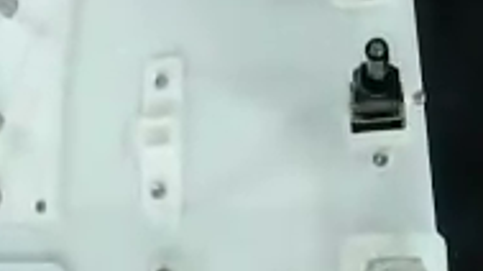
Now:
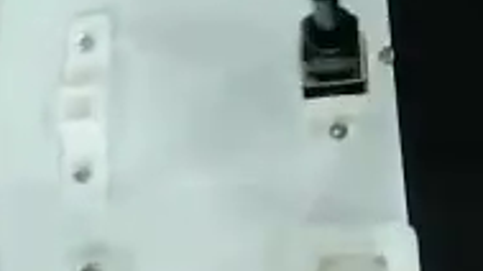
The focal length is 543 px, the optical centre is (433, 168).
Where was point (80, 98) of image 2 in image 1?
[158, 127]
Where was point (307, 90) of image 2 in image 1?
[355, 126]
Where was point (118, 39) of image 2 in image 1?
[189, 78]
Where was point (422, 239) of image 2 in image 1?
[451, 245]
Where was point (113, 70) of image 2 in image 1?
[185, 104]
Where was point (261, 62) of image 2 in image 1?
[317, 103]
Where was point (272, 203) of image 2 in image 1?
[324, 217]
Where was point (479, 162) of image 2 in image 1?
out of view
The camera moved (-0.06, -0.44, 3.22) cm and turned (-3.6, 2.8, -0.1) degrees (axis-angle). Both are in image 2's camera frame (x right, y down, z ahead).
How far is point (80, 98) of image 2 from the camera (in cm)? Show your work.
Match in image 1: (158, 127)
Lens distortion: too large to triangulate
Depth by eye ≈ 13.7 cm
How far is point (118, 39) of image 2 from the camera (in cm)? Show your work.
Match in image 1: (189, 78)
Lens distortion: too large to triangulate
Depth by eye ≈ 14.2 cm
